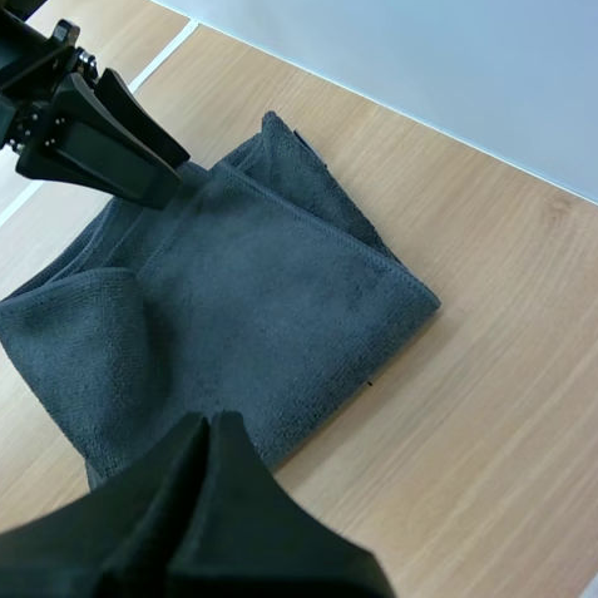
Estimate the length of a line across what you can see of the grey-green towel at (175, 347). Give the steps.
True span: about 19.8 cm
Edges: (69, 437), (350, 201)
Span in the image = sqrt((350 - 69)^2 + (437 - 201)^2) = 367 px
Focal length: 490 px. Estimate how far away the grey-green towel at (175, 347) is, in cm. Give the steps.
Depth = focal length * true span / span in the image = 490 * 19.8 / 367 = 26.4 cm
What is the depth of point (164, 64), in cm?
41.4
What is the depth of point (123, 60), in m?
0.434
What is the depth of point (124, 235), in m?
0.314
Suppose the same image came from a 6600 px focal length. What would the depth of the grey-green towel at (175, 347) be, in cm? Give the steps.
Depth = focal length * true span / span in the image = 6600 * 19.8 / 367 = 356.1 cm
